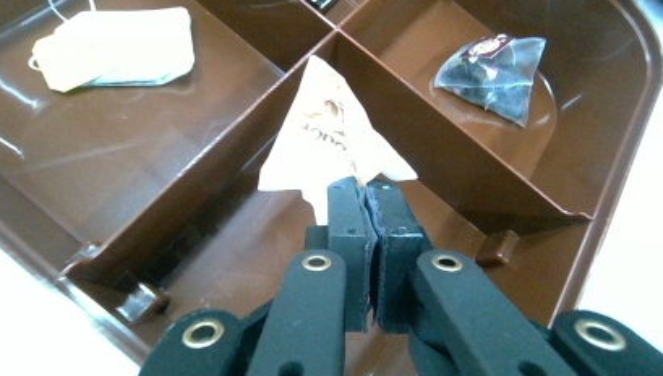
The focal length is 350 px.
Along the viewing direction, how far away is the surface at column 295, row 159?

about 4.2in

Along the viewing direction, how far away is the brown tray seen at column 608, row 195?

about 5.3in

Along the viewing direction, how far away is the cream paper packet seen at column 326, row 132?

about 4.2in

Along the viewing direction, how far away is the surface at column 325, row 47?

about 5.5in

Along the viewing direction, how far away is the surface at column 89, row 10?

about 6.5in

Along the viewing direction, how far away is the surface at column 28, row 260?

about 3.3in

